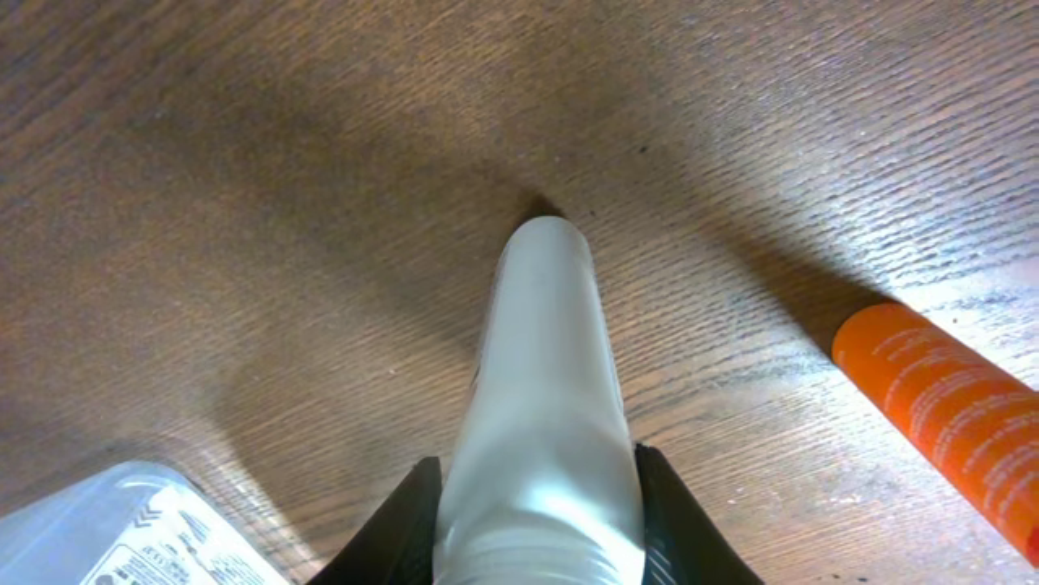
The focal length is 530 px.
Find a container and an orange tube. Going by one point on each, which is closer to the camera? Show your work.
Container: at (132, 528), depth ≈ 16.8 cm
Orange tube: at (934, 408), depth ≈ 12.7 cm
Comparison: 12.7 < 16.8
Answer: orange tube
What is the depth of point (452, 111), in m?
0.141
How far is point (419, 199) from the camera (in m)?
0.151
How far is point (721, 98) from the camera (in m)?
0.138
